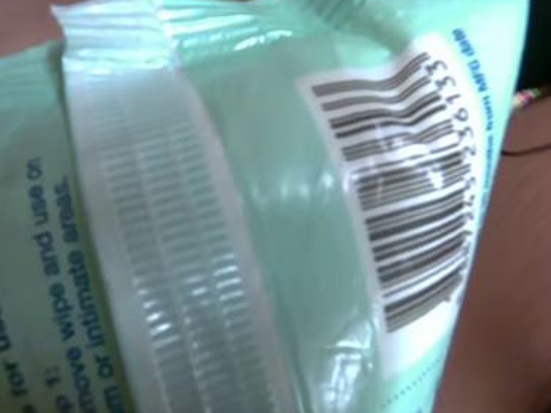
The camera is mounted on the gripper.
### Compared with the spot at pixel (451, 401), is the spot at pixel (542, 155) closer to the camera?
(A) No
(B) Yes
(A) No

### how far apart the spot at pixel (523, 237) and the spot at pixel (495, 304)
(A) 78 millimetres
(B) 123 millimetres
(A) 78 millimetres

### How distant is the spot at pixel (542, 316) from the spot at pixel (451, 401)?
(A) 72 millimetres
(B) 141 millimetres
(B) 141 millimetres

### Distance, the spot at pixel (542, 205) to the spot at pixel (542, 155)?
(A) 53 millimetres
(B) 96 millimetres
(A) 53 millimetres

